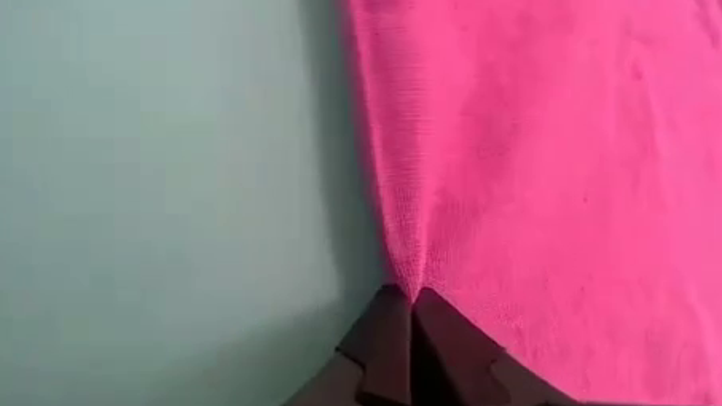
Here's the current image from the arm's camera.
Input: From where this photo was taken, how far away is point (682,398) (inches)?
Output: 6.0 inches
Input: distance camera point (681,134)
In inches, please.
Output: 7.1 inches
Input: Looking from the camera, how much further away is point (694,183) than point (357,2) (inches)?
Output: 2.4 inches
